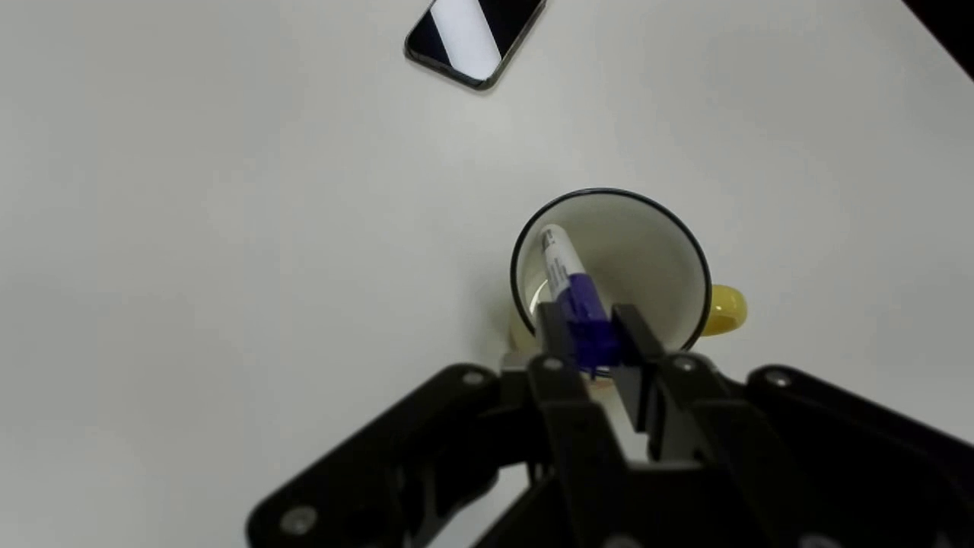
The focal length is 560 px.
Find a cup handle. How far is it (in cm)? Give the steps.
Location: (728, 305)
Opposite edges: (722, 333), (732, 287)
Size in the image = sqrt((732 - 722)**2 + (333 - 287)**2) = 47 px
True size ~ 2.4 cm
Depth = focal length * true size / size in the image = 560 * 2.4 / 47 = 28.6 cm
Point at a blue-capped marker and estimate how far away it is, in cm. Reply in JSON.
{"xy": [569, 282], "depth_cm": 18.4}
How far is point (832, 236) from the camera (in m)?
0.371
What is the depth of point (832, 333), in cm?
34.9
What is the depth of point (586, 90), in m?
0.406
